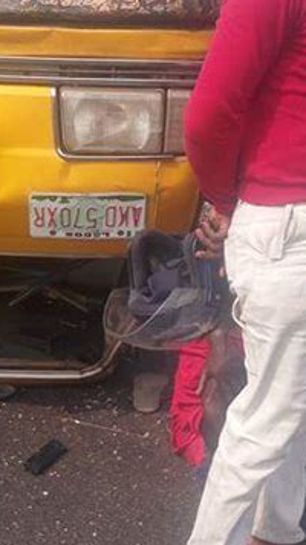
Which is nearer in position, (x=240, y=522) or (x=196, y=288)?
(x=240, y=522)

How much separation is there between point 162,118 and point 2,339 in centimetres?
139

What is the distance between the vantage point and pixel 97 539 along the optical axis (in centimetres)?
298

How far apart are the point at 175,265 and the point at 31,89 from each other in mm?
722

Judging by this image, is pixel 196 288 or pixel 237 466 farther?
pixel 196 288

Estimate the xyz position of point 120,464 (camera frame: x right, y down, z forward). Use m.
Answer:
(-0.11, 0.63, 3.42)

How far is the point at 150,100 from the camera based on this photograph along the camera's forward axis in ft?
10.2

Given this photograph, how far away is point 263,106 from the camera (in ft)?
7.66

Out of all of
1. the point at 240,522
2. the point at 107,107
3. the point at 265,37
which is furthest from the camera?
the point at 107,107

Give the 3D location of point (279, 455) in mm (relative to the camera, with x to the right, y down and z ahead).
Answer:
(292, 423, 2454)

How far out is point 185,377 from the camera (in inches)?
136

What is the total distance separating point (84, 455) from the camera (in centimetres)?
347

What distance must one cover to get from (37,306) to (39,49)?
66.5 inches

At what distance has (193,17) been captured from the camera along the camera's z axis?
308cm

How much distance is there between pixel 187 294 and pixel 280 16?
1285mm

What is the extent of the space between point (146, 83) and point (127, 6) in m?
0.22

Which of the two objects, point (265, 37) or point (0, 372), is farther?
point (0, 372)

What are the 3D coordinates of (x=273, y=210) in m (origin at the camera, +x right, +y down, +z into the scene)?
(0.26, -0.13, 2.34)

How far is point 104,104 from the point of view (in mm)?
3083

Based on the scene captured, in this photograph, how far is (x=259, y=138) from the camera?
2355 mm

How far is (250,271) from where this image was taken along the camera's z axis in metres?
2.38

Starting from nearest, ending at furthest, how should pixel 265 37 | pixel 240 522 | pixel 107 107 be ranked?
pixel 265 37 < pixel 240 522 < pixel 107 107

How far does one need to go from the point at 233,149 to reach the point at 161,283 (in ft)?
3.55
